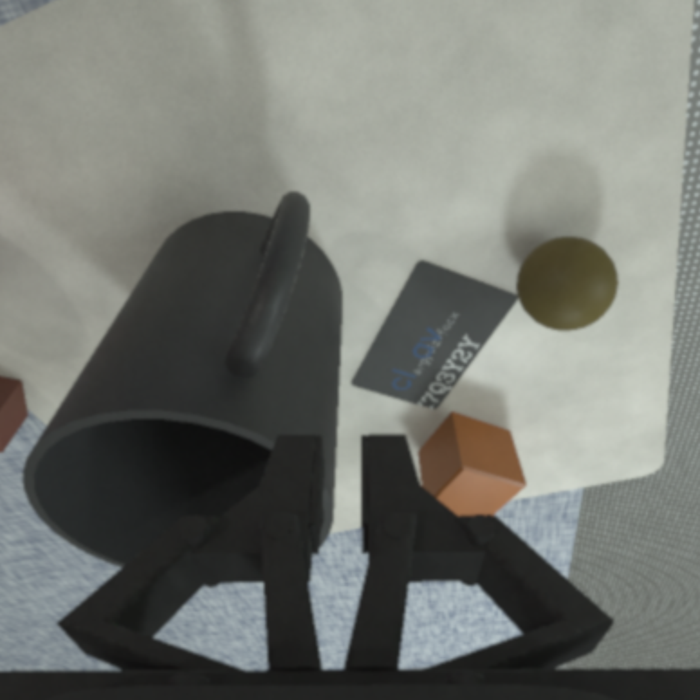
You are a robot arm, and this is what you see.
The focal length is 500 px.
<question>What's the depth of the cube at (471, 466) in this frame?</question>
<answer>around 26.2 cm</answer>
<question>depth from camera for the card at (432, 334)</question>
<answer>around 25.3 cm</answer>
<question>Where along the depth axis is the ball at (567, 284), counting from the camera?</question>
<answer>around 19.1 cm</answer>
